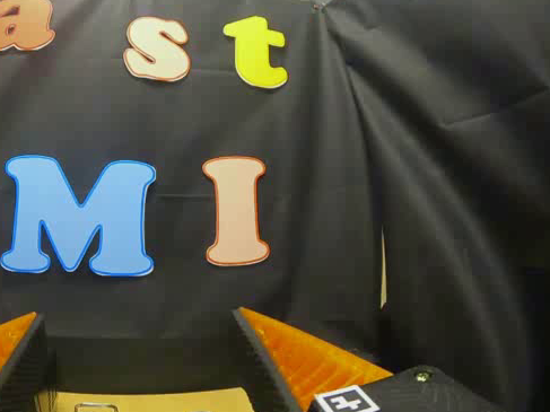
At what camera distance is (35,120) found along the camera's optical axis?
0.684 meters

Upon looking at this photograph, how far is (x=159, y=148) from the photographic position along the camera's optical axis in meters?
0.803

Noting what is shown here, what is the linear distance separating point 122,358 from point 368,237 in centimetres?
67.9

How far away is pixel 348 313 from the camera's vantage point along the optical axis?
0.902 metres

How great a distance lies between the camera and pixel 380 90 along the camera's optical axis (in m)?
0.965

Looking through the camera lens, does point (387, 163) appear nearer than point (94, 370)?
No

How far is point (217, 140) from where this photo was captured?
2.866 feet

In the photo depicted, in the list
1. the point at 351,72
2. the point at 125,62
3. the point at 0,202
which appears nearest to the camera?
the point at 0,202

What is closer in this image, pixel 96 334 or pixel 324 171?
pixel 96 334

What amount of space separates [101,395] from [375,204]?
0.845 m

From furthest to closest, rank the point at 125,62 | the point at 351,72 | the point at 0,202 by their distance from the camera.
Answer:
the point at 351,72
the point at 125,62
the point at 0,202

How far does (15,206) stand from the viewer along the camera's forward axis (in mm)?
636

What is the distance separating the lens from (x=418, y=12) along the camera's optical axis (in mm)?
841

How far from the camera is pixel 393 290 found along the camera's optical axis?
2.878 ft

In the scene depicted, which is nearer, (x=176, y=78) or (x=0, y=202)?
(x=0, y=202)

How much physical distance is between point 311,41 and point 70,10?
771mm

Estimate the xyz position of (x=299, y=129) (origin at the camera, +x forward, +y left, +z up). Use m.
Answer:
(0.982, -0.075, 0.231)

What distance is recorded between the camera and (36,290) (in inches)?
24.87

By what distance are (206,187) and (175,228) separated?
0.428ft

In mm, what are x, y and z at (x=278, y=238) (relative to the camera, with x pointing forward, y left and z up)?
(891, -11, -90)

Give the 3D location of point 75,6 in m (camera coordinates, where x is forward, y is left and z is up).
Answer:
(0.787, 0.532, 0.669)

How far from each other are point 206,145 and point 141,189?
20.3 centimetres

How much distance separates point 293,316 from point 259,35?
902mm
